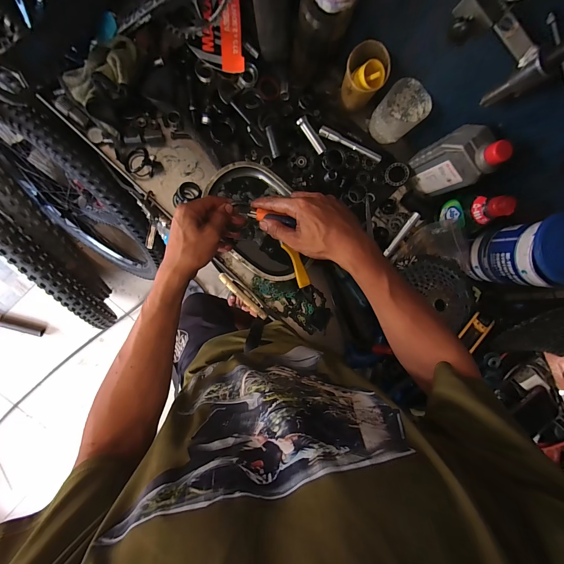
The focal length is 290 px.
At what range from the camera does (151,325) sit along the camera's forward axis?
360mm

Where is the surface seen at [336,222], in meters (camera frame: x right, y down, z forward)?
(0.070, -0.076, 0.365)

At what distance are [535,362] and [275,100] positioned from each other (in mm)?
697

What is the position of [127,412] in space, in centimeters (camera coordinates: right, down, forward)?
(-18.3, 15.5, 33.9)

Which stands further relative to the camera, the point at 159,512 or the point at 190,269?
the point at 190,269

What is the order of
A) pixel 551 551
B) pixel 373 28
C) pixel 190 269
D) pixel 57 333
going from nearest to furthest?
1. pixel 551 551
2. pixel 190 269
3. pixel 373 28
4. pixel 57 333

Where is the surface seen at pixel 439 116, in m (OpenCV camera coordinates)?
(0.263, -0.277, 0.485)

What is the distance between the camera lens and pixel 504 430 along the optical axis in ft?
0.85

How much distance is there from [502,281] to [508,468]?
14.76 inches

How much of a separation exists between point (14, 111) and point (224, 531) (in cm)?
87.8

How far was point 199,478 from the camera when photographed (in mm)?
216

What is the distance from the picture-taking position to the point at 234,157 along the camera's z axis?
51.8 centimetres

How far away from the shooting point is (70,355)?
1291 millimetres

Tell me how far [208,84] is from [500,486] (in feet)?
2.11

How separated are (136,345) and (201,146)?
0.35 meters

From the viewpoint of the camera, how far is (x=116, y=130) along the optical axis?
468 millimetres

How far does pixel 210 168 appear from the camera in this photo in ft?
1.69

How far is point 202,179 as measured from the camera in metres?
0.51

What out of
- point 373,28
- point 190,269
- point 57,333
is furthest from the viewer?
point 57,333

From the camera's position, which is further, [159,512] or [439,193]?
[439,193]

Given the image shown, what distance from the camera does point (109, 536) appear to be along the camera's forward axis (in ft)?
0.64

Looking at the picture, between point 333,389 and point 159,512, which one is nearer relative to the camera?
point 159,512

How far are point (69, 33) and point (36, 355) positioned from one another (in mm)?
1307
